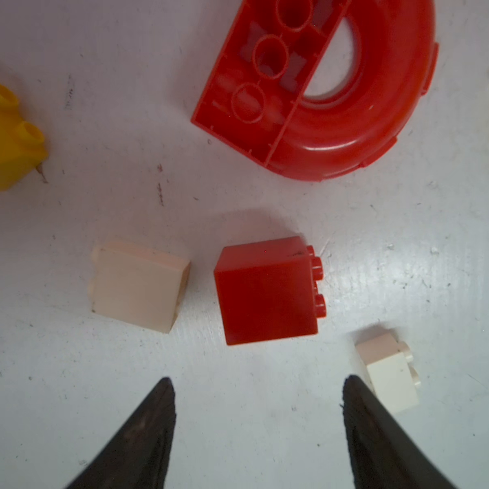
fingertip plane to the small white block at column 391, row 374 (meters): 0.029
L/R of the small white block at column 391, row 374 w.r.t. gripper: right
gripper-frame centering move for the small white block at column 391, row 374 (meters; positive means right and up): 0.067, -0.027
